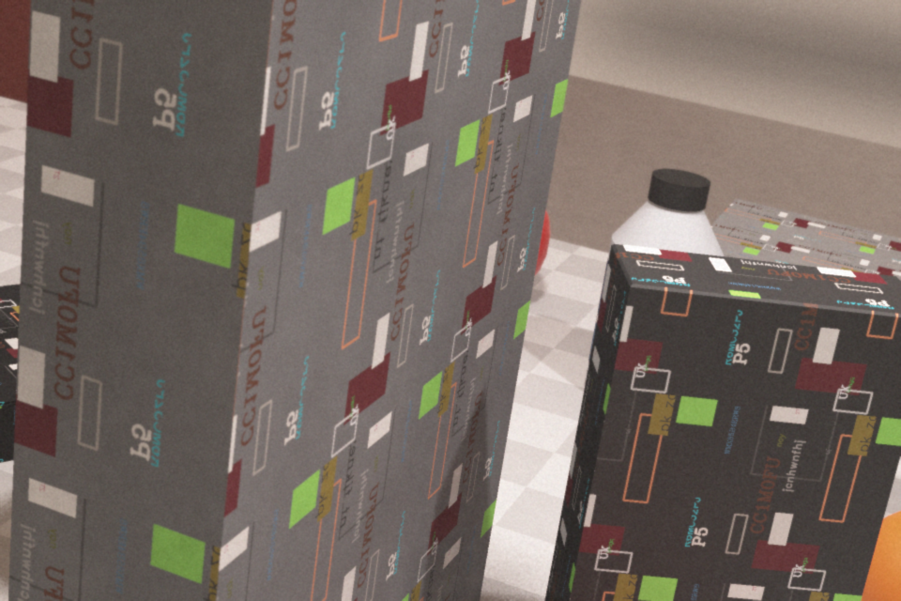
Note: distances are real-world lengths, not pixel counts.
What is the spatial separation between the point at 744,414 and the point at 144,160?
0.688 feet

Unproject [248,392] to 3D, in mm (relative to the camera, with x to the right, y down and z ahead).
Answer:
(-47, 21, 347)

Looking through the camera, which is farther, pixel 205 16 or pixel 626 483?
pixel 626 483

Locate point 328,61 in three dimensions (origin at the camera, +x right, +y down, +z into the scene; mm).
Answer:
(-28, -54, 340)

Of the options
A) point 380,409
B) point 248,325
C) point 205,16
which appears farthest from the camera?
point 380,409

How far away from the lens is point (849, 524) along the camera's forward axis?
1.547 ft

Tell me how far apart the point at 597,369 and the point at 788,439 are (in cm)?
6.2

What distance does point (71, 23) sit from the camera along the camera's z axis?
0.331 meters

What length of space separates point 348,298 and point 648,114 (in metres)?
4.644

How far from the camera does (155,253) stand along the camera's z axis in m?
0.339

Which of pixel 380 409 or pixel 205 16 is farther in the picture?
pixel 380 409

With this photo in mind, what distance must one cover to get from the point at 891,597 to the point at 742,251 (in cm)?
34.8

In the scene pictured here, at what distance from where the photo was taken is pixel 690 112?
5053 millimetres

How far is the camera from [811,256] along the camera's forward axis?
2.884 ft

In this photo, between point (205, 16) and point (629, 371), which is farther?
point (629, 371)

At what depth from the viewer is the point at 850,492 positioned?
467 millimetres

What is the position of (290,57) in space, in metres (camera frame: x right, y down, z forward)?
(-0.034, -0.052, 0.323)

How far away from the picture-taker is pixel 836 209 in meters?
4.168

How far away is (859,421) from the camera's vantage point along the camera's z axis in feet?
1.503

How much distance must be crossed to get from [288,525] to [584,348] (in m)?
0.482

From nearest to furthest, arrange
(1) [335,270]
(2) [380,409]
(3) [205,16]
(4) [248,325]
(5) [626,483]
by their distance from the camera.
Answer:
(3) [205,16]
(4) [248,325]
(1) [335,270]
(2) [380,409]
(5) [626,483]

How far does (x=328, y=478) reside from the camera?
406mm

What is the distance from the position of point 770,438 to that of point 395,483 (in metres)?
0.115
